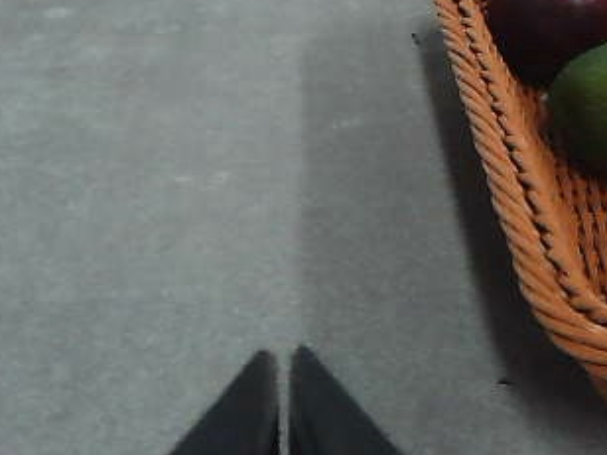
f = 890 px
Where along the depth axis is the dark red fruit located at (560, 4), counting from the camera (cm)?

around 36.5 cm

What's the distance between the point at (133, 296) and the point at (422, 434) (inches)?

around 4.5 in

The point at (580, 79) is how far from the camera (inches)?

around 12.7 in

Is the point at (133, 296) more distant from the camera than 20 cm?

yes

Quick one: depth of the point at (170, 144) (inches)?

around 15.6 in

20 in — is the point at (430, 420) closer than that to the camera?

yes

